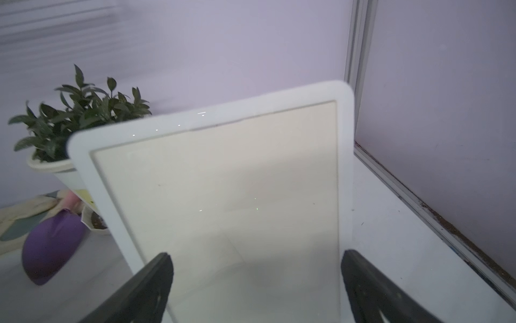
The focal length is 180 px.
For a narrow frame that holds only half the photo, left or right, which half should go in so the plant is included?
Left
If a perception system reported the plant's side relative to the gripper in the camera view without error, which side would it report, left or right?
Left
